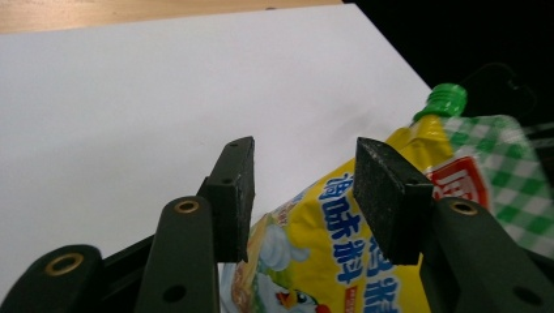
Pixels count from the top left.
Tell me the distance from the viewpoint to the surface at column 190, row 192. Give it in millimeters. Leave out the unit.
246
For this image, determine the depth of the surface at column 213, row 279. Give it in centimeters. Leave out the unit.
5.1
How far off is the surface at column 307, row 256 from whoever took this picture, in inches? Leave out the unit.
6.4
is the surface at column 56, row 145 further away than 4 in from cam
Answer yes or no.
Yes
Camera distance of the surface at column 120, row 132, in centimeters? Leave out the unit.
24.2
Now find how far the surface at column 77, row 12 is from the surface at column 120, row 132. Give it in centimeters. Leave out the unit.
16.5
